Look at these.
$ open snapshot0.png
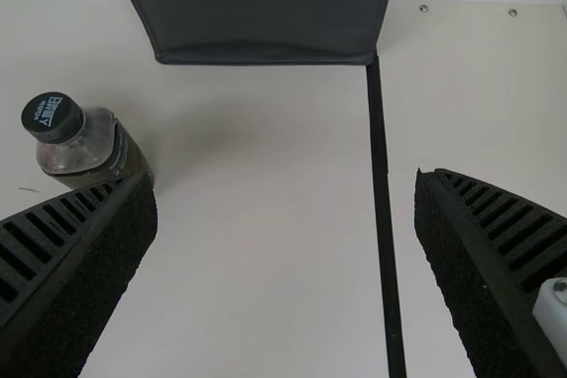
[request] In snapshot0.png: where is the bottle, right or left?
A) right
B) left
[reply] B)
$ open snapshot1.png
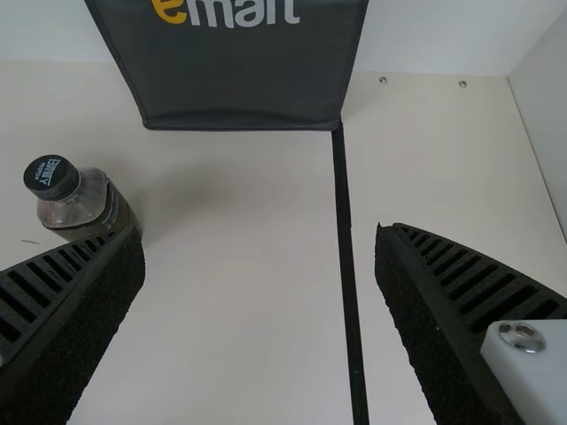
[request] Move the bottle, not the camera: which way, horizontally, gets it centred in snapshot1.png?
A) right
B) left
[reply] A)
